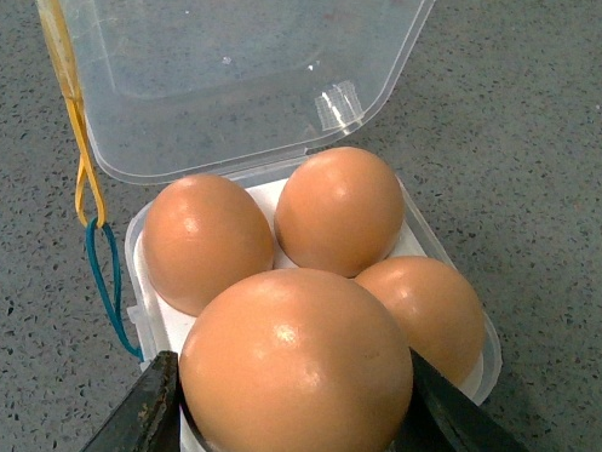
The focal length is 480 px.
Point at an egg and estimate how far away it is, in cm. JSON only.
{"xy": [296, 366], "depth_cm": 7.6}
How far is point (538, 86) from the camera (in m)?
0.276
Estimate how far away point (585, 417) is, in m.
0.171
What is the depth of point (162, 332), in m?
0.147
